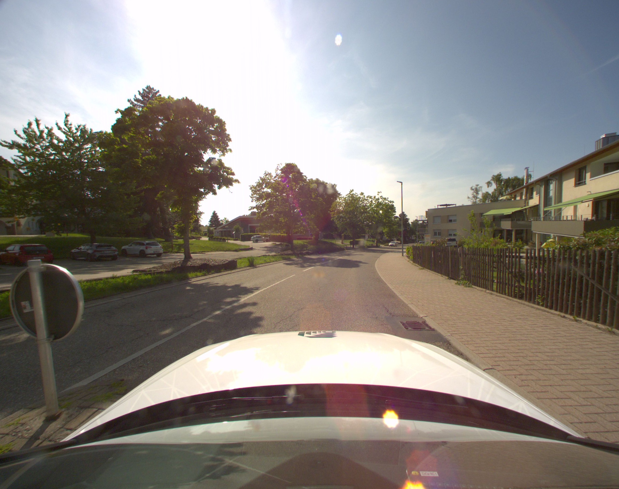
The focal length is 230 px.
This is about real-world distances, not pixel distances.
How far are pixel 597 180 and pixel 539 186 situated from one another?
15.2m

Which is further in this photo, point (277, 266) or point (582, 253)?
point (277, 266)

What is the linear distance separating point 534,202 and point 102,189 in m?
52.5

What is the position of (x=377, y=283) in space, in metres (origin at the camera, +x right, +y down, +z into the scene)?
(2.47, 1.54, 9.00)

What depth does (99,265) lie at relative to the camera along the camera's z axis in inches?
675

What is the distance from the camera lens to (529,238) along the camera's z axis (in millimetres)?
34618

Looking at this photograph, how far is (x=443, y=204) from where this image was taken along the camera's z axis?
198 feet

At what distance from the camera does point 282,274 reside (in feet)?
39.3

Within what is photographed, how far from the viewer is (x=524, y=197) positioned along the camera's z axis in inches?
1446

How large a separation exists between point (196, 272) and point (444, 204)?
2517 inches

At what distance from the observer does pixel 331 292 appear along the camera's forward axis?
23.7 ft

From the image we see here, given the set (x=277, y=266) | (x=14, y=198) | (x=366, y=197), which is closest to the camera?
(x=277, y=266)

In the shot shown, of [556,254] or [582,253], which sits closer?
[582,253]

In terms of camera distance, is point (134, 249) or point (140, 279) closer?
point (140, 279)

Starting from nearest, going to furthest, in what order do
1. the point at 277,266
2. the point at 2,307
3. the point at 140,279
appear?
the point at 2,307 → the point at 140,279 → the point at 277,266

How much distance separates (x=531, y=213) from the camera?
1345 inches

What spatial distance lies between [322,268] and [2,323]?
1187 cm

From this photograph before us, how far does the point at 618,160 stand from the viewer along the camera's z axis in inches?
731

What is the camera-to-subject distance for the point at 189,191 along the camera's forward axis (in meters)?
11.5

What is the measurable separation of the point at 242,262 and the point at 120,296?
31.7 ft

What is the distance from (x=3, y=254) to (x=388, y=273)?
84.2 feet

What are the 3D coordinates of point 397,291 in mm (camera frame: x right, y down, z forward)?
(2619, 1479, 7236)

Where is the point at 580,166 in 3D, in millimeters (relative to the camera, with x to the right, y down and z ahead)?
(23962, -6763, 20781)
